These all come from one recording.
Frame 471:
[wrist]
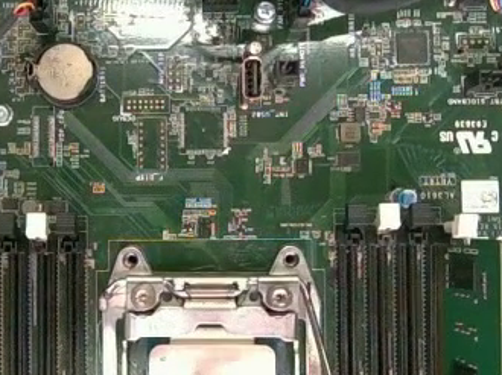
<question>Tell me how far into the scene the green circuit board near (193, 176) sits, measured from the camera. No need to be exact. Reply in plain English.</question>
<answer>About 21 centimetres.</answer>
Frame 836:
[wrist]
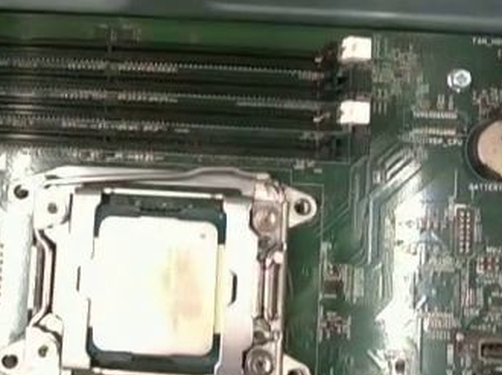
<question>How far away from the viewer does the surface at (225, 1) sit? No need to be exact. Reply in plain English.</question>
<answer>Roughly 20 centimetres.</answer>
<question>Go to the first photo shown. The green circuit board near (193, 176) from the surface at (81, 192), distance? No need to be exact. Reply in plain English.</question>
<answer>About 4 centimetres.</answer>
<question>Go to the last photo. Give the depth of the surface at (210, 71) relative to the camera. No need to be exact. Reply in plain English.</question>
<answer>The surface at (210, 71) sits about 20 centimetres away.</answer>
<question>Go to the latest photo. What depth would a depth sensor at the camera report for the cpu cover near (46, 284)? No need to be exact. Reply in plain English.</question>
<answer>That's 19 centimetres.</answer>
